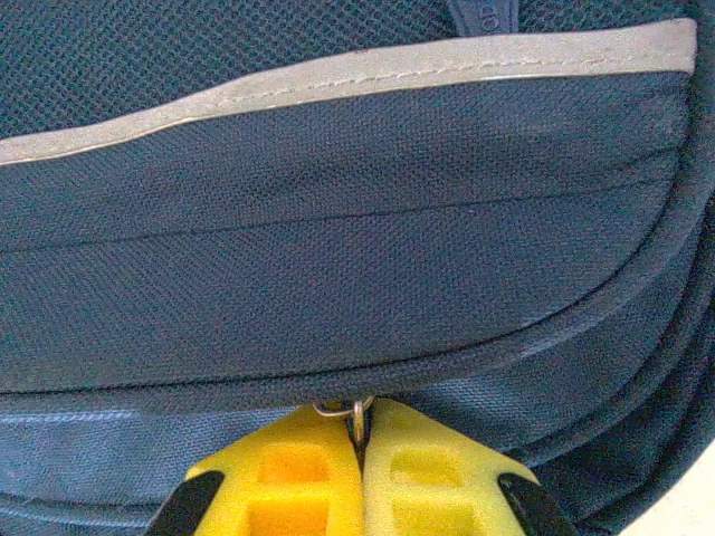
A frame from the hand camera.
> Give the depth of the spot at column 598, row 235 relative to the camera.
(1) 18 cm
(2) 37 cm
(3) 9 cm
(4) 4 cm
3
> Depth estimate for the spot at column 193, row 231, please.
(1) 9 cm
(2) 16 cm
1
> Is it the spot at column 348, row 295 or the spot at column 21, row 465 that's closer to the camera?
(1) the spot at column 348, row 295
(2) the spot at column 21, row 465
1
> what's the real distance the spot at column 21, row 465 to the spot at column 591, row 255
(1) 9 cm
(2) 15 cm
2
